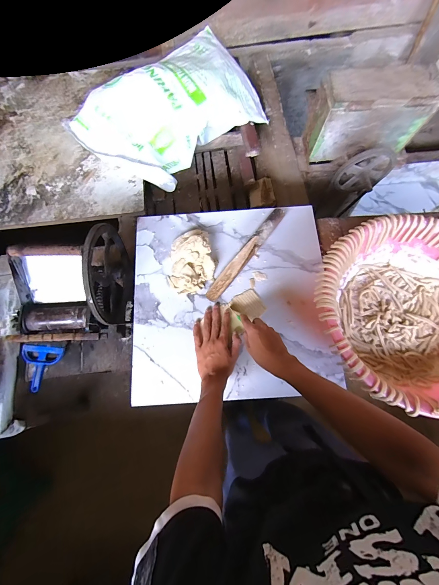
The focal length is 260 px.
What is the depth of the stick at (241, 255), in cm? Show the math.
Opposite edges: (282, 208), (208, 299)
Physical size ≈ 30.6 cm
Size in the image = √((282 - 208)² + (299 - 208)²) = 117 px
Depth = focal length × physical size / size in the image = 260 × 30.6 / 117 = 68.0 cm
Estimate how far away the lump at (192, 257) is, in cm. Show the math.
Opposite edges: (193, 229), (192, 293)
Physical size ≈ 16.5 cm
Size in the image = √((193 - 192)² + (293 - 229)²) = 64 px
Depth = focal length × physical size / size in the image = 260 × 16.5 / 64 = 67.0 cm
